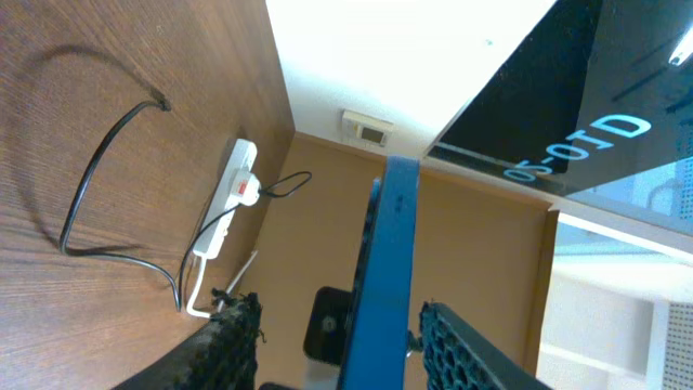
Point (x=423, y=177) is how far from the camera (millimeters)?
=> Relative to the camera, point (x=423, y=177) sits at a depth of 1019 millimeters.
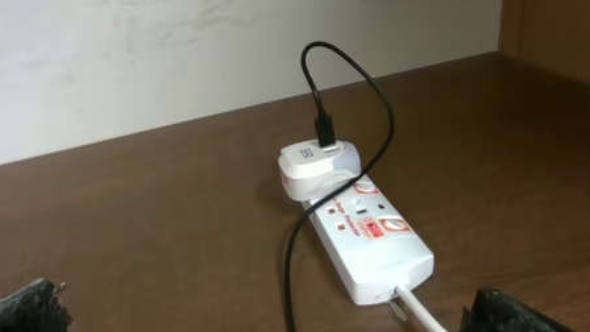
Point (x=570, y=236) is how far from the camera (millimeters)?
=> Relative to the camera, point (x=570, y=236) sits at a depth of 348 millimeters.
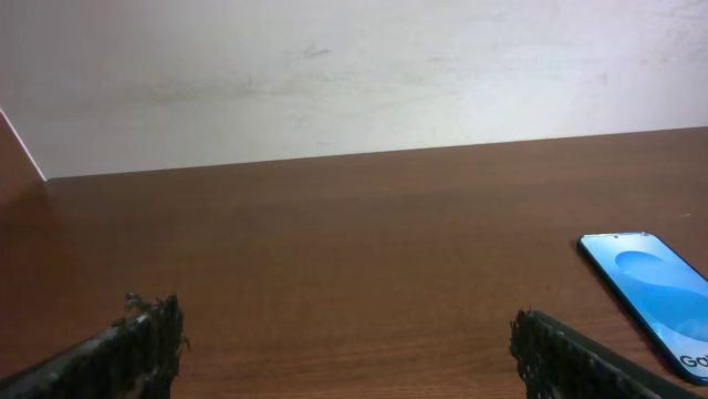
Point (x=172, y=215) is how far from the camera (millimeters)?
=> Relative to the camera, point (x=172, y=215) sits at a depth of 501 millimeters.
